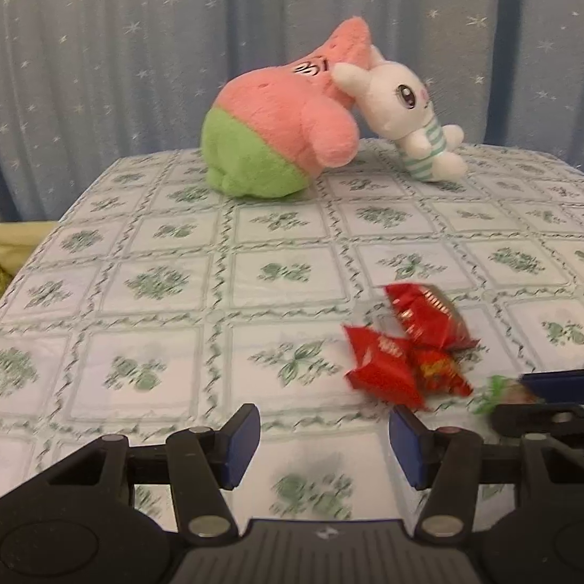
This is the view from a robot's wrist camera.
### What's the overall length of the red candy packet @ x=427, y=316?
51mm

